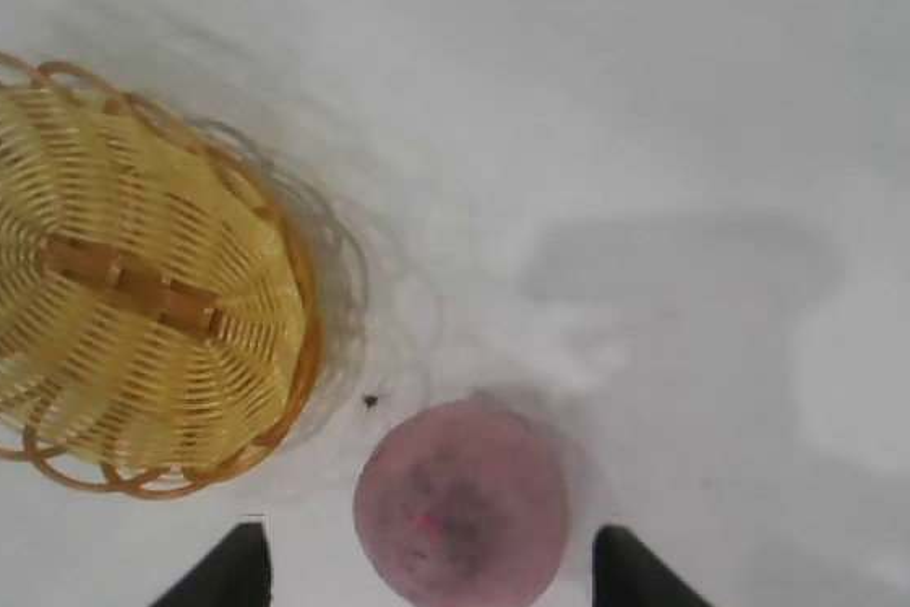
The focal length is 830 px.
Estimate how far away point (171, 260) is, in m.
0.275
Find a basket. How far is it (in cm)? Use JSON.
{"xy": [114, 304], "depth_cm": 28.0}
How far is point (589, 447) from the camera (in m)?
0.248
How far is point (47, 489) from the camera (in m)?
0.303
